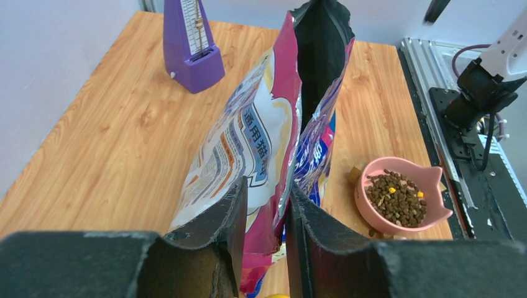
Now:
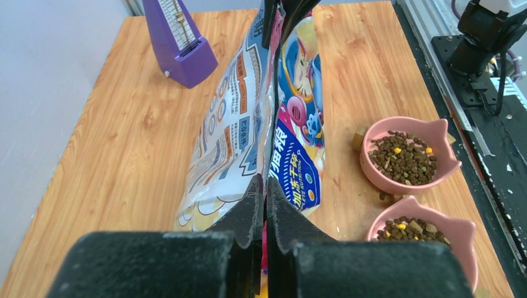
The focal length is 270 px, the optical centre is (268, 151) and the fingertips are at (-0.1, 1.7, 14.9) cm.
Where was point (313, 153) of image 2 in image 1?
[321, 179]
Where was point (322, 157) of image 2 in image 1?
[324, 185]
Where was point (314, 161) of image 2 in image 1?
[319, 188]
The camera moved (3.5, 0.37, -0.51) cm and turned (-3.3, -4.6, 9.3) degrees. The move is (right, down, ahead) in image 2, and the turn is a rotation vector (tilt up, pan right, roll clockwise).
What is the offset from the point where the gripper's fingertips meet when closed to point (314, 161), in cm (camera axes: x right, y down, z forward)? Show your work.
Match in image 1: (319, 188)
Lens distortion: small
With the camera's turn undone = (319, 188) rotated by (3.3, 4.6, -9.3) degrees = (346, 162)
Shift in x = 346 − 314 = 32 px
Pixels from centre = 346 − 268 = 78 px
Depth = (focal length × move right − pixels from centre × move ahead) ÷ shift = (270 × 3.5 − 78 × (-0.51)) ÷ 32 = (945 − (-39.78)) ÷ 32 = 984.78 ÷ 32 = 30.8 cm
Right of the camera = (x − centre x) × depth ÷ focal length = (314 − 268) × 30.8 ÷ 270 = 5.2 cm
Down from the camera = (y − centre y) × depth ÷ focal length = (161 − 151) × 30.8 ÷ 270 = 1.1 cm
Offset = (right, down, depth) − fingertips = (5.2, 1.1, 30.8) − (-0.1, 1.7, 14.9) = (5.3, -0.6, 15.9) cm
Between the fingers? no
